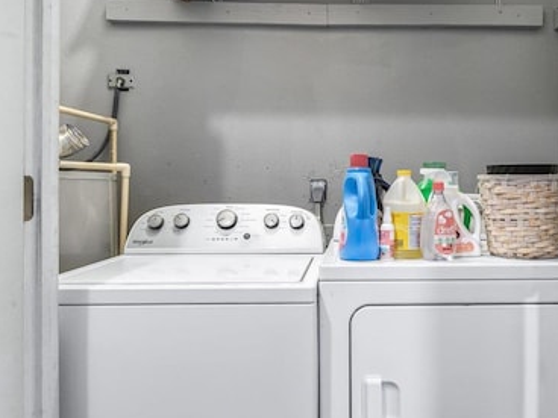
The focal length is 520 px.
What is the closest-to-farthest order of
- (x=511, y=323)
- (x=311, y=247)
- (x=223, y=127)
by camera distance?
(x=511, y=323) → (x=311, y=247) → (x=223, y=127)

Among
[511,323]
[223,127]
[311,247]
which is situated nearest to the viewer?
[511,323]

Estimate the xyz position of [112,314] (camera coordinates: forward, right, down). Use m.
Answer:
(1.30, -0.38, 0.25)

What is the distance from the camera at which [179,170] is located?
7.38ft

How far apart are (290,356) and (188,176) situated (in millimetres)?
1177

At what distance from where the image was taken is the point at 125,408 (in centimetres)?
129

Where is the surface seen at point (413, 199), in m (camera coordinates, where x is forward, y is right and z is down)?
(1.43, 0.38, -0.03)

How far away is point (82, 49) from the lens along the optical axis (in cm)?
229

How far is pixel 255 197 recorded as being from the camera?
2199mm

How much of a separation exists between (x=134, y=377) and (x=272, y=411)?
33 centimetres

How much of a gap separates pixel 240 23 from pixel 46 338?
57.6 inches

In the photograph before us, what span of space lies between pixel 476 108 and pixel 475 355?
3.86 feet

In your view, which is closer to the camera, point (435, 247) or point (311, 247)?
point (435, 247)

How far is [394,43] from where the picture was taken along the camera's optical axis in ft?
6.88

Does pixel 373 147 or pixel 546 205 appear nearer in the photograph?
pixel 546 205

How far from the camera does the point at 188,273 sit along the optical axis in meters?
1.47

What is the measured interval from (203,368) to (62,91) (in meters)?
1.52

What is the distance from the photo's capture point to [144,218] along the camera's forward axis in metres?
1.96

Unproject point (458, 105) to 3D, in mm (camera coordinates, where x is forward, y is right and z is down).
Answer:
(2068, 737, -427)

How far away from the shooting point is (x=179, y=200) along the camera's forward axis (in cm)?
226

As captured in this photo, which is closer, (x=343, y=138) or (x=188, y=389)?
(x=188, y=389)

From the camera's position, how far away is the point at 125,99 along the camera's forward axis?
2284mm

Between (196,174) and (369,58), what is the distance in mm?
856
